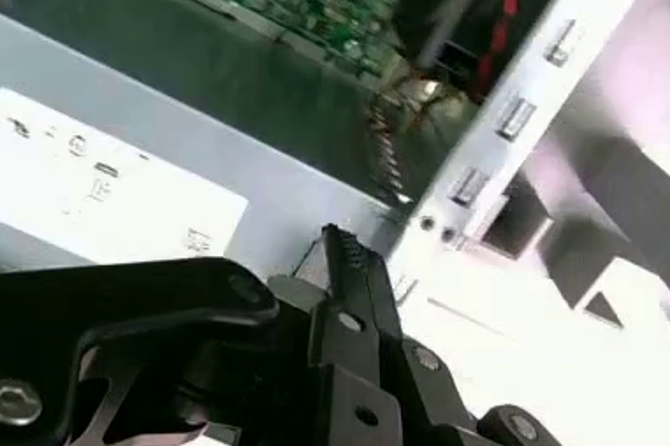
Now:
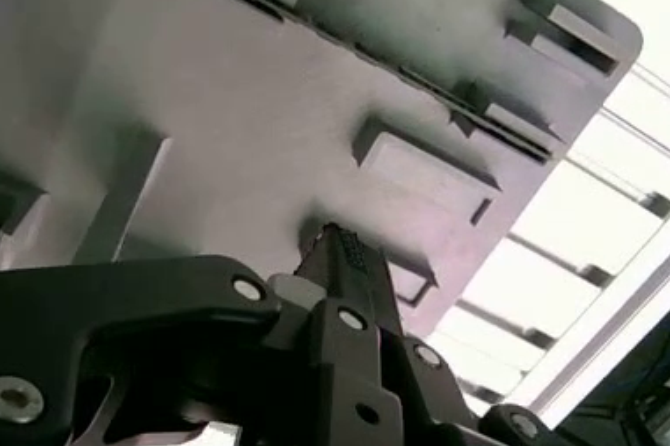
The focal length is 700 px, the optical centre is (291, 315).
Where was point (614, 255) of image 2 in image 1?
out of view
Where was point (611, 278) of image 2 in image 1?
out of view
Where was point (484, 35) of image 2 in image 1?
out of view
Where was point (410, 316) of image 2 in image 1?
out of view
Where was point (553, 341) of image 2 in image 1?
out of view
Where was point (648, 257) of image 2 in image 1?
out of view
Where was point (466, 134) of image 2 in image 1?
out of view
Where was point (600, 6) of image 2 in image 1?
out of view
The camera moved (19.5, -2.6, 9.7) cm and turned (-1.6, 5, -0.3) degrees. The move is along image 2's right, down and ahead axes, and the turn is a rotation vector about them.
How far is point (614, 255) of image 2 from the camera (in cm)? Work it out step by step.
Same point in image 1: out of view, so can't triangulate
Estimated depth ≈ 30.8 cm
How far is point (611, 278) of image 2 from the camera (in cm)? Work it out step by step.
Same point in image 1: out of view, so can't triangulate
Estimated depth ≈ 31.7 cm
